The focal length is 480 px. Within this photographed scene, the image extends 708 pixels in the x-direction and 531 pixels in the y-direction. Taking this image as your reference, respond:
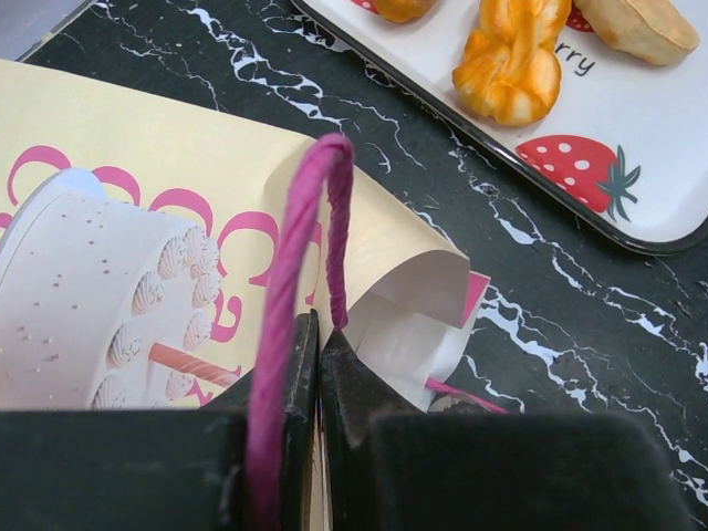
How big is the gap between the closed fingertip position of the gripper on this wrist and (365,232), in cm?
3.4

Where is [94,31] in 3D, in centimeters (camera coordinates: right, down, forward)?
(-20.4, -18.4, 36.2)

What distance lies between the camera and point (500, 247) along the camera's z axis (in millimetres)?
327

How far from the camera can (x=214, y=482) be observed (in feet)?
0.11

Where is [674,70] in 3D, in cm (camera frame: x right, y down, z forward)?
(22.9, -14.0, 35.4)

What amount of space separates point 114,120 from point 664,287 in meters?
0.34

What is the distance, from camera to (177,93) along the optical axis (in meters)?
0.35

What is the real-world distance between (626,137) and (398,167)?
159 millimetres

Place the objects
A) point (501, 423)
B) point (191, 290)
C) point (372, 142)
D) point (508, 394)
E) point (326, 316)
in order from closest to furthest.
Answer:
point (501, 423) < point (326, 316) < point (191, 290) < point (508, 394) < point (372, 142)

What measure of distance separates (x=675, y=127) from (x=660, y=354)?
158mm

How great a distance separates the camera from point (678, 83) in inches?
13.85

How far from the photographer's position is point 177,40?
14.22 inches

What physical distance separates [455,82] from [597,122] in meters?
0.11

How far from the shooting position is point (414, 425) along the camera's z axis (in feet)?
0.11

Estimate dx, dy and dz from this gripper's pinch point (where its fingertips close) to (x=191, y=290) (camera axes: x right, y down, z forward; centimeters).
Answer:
(-5.3, -1.0, 3.8)

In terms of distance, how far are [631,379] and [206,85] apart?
0.35m

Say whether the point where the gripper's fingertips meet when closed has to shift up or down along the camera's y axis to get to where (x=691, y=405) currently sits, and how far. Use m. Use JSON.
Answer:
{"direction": "down", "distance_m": 0.066}

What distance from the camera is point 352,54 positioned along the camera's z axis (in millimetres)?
360

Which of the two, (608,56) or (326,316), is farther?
(608,56)

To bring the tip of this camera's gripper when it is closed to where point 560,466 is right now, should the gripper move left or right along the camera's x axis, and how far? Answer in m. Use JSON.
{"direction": "right", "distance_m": 0.025}

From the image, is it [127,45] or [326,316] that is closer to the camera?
[326,316]

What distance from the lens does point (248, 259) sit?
0.19m

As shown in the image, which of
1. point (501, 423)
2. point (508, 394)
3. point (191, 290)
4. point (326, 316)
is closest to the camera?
point (501, 423)

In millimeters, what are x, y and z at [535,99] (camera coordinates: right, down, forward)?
(120, -110, 323)

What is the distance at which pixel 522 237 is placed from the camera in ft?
1.08

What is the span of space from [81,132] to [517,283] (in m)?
0.27
